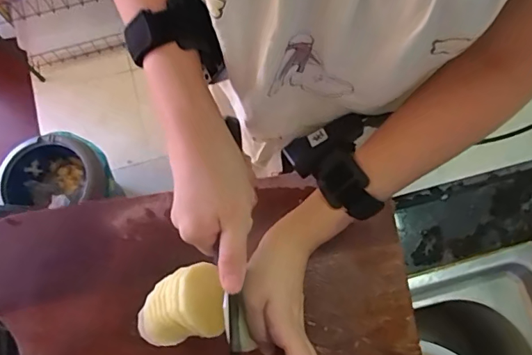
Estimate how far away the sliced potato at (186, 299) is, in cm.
41.5
